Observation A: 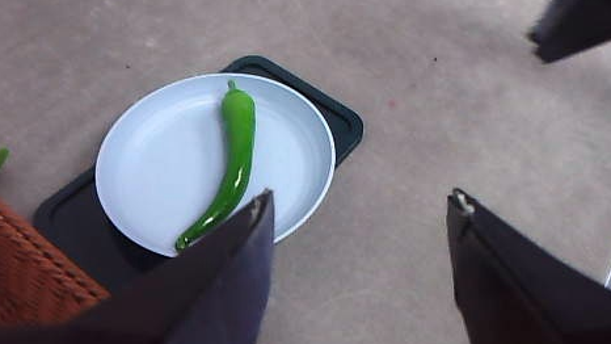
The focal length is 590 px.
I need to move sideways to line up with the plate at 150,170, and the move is 7.4 inches to the left.
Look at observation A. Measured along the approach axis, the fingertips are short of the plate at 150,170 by 14.0 inches.
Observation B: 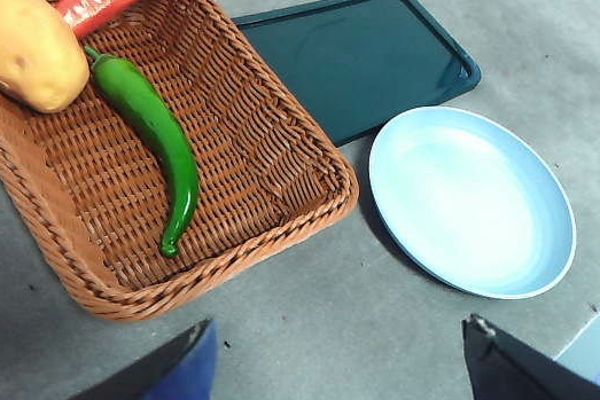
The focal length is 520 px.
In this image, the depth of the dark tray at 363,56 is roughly 20.9 inches.
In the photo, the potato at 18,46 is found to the left of the gripper.
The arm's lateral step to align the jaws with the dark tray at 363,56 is 0.8 inches to the right.
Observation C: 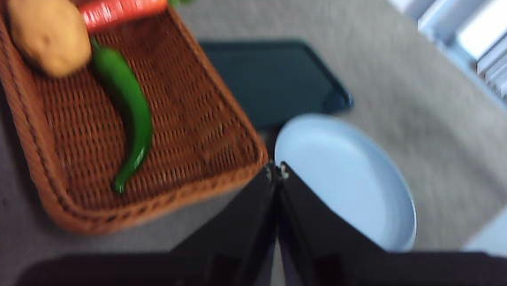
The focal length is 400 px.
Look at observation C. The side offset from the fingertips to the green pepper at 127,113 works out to 5.7 inches to the left.
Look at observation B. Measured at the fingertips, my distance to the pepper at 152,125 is 11.3 inches.
